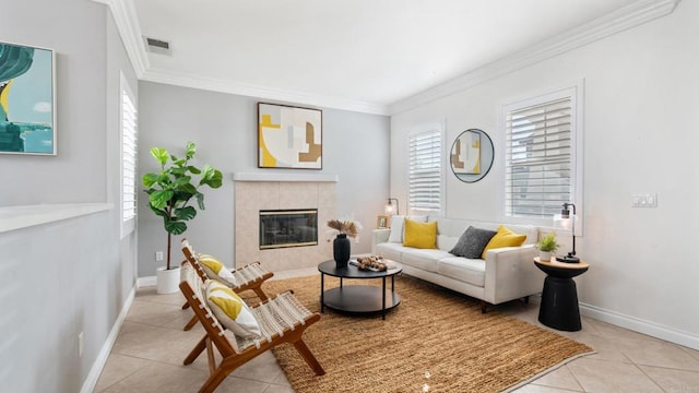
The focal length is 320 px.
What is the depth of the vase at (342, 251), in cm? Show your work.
Opposite edges: (341, 233), (341, 268)
Physical span: about 37.6 cm
Span in pixels = 268 - 233 = 35 px
Distance from the camera = focal length * physical span / span in pixels = 320 * 37.6 / 35 = 343.8 cm
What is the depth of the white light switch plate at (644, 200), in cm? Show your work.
Opposite edges: (631, 200), (657, 200)
Physical span: about 23.0 cm
Span in pixels = 657 - 631 = 26 px
Distance from the camera = focal length * physical span / span in pixels = 320 * 23.0 / 26 = 283.1 cm
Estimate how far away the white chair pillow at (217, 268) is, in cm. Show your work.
Opposite edges: (197, 257), (237, 284)
Physical span: about 45.8 cm
Span in pixels = sqrt((237 - 197)^2 + (284 - 257)^2) = 48 px
Distance from the camera = focal length * physical span / span in pixels = 320 * 45.8 / 48 = 305.3 cm
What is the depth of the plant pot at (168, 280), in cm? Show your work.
Opposite edges: (163, 267), (163, 294)
Physical span: about 33.3 cm
Span in pixels = 294 - 267 = 27 px
Distance from the camera = focal length * physical span / span in pixels = 320 * 33.3 / 27 = 394.7 cm
